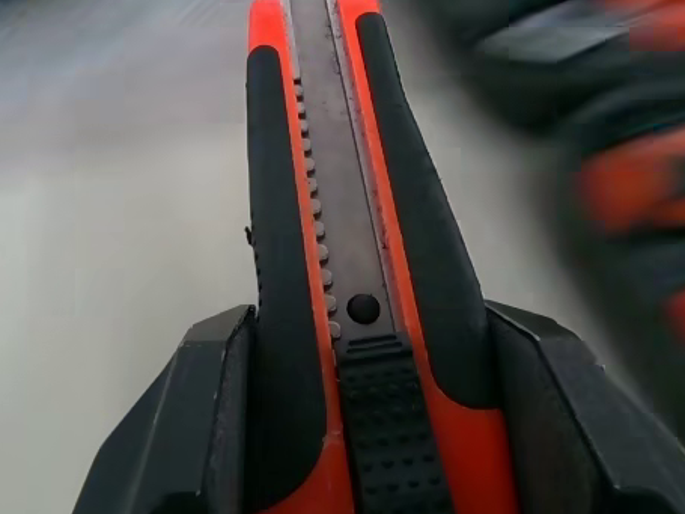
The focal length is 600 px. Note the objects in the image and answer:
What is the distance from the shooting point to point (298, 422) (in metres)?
0.079

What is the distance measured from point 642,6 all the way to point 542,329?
7.04 inches

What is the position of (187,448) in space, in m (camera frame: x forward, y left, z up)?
(0.060, 0.016, -0.020)

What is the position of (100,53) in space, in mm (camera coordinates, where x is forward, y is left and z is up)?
(253, 104, 88)

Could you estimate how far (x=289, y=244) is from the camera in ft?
0.317

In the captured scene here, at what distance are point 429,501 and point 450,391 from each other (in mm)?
16

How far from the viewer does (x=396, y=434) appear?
7.7 cm

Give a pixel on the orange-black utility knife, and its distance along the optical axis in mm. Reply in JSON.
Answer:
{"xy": [347, 309], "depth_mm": 94}

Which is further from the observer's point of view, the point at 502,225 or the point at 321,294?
the point at 502,225

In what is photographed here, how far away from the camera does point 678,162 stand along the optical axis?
165 millimetres

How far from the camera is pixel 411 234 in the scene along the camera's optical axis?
0.319 ft

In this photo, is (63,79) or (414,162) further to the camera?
(63,79)

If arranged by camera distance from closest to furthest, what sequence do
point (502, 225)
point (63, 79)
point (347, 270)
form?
point (347, 270) < point (502, 225) < point (63, 79)

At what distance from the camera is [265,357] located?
0.084 metres

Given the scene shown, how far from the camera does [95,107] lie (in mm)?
229

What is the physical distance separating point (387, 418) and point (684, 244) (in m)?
0.115

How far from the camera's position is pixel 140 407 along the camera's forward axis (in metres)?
0.068

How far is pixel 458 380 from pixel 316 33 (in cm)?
8.4
